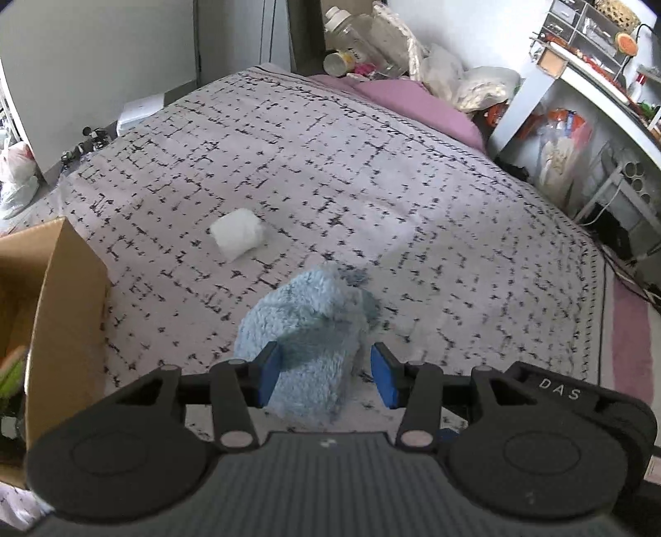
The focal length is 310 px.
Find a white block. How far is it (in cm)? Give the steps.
Location: (236, 238)
Endpoints: (216, 244), (261, 220)
Apparent size = √((261 - 216)² + (244 - 220)²) = 51 px
Actual size ≈ 4.6 cm
Distance = focal length × actual size / apparent size = 310 × 4.6 / 51 = 28.0 cm
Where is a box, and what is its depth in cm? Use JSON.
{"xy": [66, 331], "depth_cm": 15.5}
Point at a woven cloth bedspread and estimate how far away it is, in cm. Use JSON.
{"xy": [372, 186], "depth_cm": 35.2}
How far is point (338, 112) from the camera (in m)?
0.417
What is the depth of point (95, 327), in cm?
19.5
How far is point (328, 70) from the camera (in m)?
0.599
